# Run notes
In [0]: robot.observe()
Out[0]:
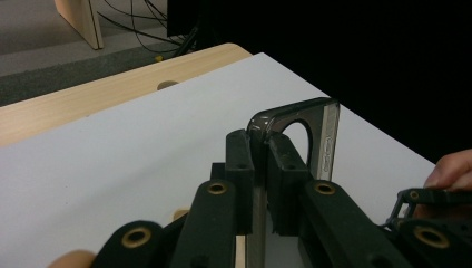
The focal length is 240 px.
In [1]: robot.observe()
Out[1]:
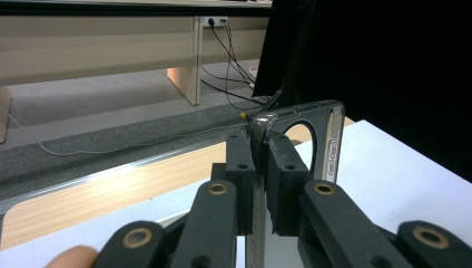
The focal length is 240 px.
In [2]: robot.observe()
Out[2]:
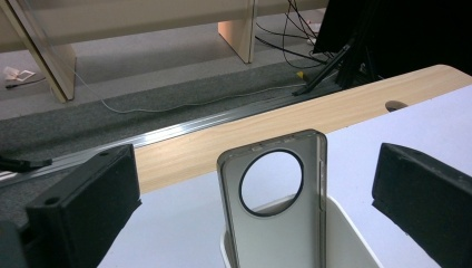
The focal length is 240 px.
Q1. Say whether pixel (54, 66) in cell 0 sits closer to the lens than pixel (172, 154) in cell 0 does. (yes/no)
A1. no

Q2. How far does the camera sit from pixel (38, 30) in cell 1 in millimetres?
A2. Judging by eye, pixel (38, 30) in cell 1 is 1154mm from the camera.

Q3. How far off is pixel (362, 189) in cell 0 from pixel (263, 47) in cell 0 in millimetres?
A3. The segment joining pixel (263, 47) in cell 0 and pixel (362, 189) in cell 0 has a length of 991mm.

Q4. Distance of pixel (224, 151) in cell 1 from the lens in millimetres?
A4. The depth at pixel (224, 151) in cell 1 is 531mm.

